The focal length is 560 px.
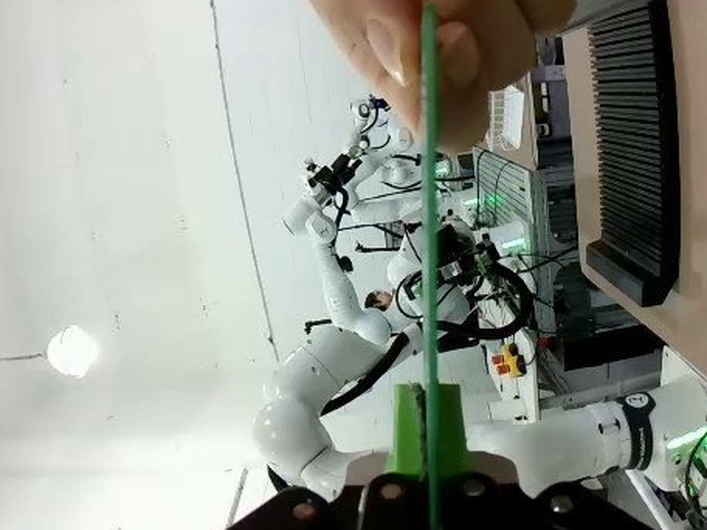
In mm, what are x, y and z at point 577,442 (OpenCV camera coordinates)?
(324, 263, 744)

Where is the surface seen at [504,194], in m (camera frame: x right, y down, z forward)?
(0.587, -0.277, 2.111)

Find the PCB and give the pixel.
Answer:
(428, 220)

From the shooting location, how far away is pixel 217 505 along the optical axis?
12.581ft

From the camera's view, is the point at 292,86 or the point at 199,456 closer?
the point at 199,456

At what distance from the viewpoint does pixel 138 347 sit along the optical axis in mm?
5645

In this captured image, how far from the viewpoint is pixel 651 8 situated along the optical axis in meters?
0.48

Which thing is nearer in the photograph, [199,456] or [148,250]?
[199,456]

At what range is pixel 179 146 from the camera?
5.03 m

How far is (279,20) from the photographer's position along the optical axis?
4662 mm

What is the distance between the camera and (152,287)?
5.47m

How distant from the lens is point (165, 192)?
5.17 meters

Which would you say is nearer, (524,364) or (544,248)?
(544,248)

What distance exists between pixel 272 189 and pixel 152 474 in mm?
2789

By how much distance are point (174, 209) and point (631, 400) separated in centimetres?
501.5

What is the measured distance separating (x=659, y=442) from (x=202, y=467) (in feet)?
13.67

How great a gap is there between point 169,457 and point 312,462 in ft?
13.50

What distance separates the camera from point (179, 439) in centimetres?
464.1
